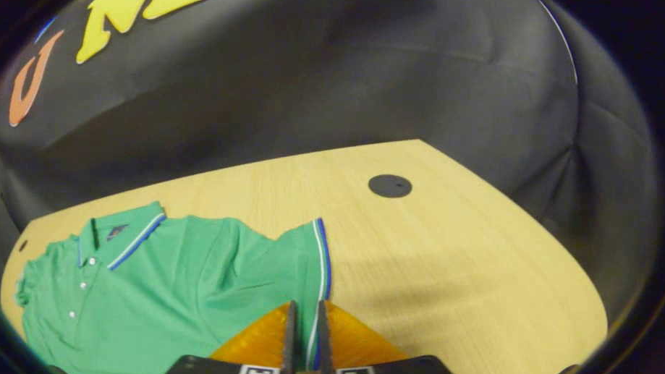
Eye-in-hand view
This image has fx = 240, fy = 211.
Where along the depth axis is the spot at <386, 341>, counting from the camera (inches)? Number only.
3.3

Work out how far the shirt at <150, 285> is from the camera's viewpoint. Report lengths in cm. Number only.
14.2

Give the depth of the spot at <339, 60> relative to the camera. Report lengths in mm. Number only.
309

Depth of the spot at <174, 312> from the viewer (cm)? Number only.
12.2

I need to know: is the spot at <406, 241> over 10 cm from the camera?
yes

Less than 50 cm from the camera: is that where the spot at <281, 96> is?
yes

